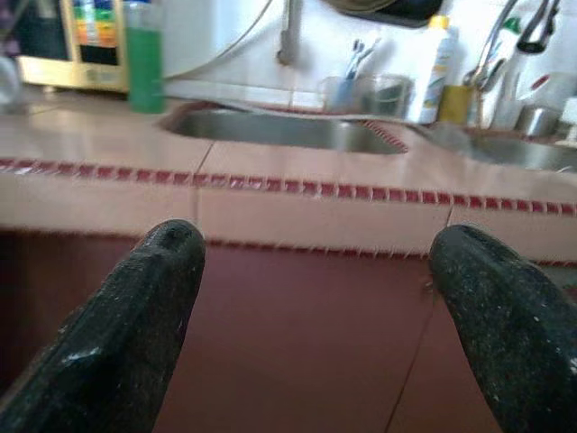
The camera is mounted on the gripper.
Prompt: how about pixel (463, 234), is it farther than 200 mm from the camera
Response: no

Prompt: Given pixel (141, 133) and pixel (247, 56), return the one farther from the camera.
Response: pixel (247, 56)

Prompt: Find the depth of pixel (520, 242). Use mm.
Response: 419 mm

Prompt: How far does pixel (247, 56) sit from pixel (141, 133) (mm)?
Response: 415 mm

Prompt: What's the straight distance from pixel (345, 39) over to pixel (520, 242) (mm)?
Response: 603 mm

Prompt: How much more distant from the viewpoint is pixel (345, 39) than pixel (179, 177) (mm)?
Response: 451 mm

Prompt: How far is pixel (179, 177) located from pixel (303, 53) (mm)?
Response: 579 mm

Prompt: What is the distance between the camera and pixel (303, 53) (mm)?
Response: 820 mm

